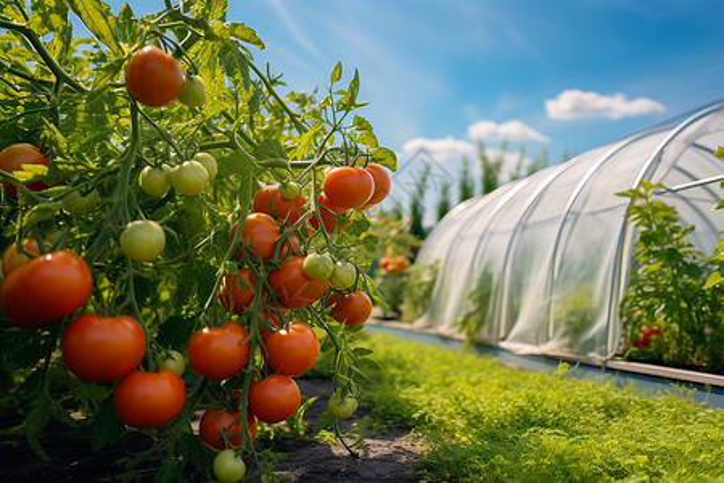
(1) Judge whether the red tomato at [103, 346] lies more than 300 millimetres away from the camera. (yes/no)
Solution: yes
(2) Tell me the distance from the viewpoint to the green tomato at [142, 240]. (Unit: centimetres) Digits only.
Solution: 61.7
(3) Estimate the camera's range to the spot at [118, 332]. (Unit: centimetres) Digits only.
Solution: 62.8
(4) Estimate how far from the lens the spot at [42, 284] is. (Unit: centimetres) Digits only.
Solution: 58.6
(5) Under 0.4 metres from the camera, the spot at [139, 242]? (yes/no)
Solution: no
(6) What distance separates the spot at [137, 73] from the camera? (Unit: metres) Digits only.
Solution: 0.632
